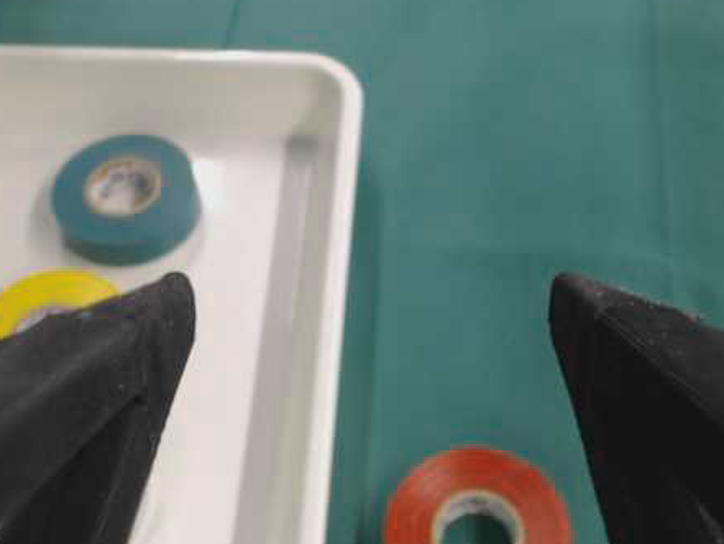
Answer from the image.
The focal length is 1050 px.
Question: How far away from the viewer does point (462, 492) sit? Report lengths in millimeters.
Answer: 423

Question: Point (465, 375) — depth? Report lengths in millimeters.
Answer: 472

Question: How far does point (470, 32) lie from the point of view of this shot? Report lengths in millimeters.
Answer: 589

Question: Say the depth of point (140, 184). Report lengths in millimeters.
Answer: 515

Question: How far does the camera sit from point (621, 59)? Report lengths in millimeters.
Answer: 575

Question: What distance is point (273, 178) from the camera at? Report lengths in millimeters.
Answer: 533

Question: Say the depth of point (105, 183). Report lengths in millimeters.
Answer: 515

